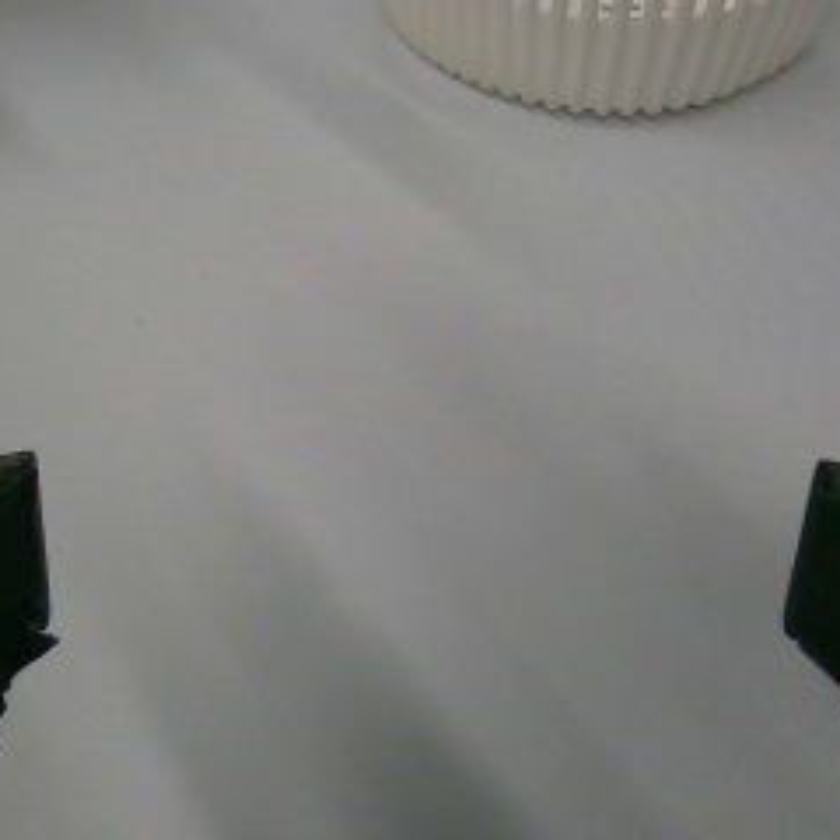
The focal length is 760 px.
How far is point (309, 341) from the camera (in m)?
0.190
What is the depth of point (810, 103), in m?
0.213
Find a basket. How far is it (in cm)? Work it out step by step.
Pixel: (603, 43)
Edges: (425, 57), (796, 57)
Span in the image = 796 - 425 = 371 px
Real span ~ 10.6 cm
Distance from the camera = focal length * real span / span in the image = 760 * 10.6 / 371 = 21.7 cm
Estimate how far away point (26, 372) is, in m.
0.198
